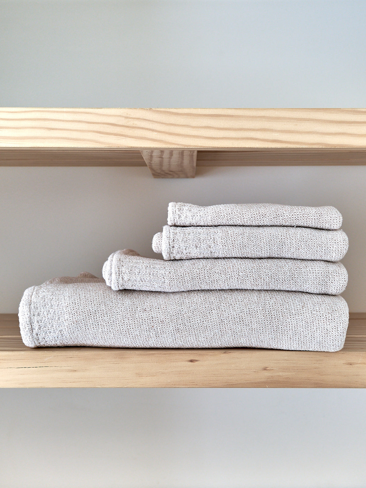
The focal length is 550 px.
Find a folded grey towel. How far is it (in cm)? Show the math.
Pixel: (177, 317)
Edges: (19, 312), (346, 322)
Size in pixels = sqrt((346 - 19)^2 + (322 - 312)^2) = 327 px
True size ≈ 36.0 cm
Distance = focal length * true size / size in pixels = 550 * 36.0 / 327 = 60.6 cm
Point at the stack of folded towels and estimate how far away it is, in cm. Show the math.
Pixel: (207, 285)
Edges: (19, 317), (341, 265)
Size in pixels = sqrt((341 - 19)^2 + (317 - 265)^2) = 326 px
True size ≈ 36.0 cm
Distance = focal length * true size / size in pixels = 550 * 36.0 / 326 = 60.7 cm
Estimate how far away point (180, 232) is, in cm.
60.0
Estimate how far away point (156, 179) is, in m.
0.82
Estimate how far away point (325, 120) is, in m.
0.56
